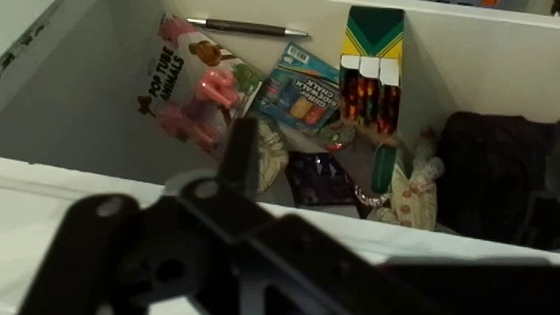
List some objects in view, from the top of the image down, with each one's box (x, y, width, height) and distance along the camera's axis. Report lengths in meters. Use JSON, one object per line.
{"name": "crayon box", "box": [340, 6, 64, 137], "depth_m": 0.490}
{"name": "crayon box", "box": [137, 15, 126, 143], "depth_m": 0.662}
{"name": "crayon box", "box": [259, 42, 81, 93], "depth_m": 0.621}
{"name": "small cloth doll", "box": [368, 130, 77, 101], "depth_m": 0.597}
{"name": "dark purple packet", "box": [285, 152, 70, 55], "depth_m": 0.736}

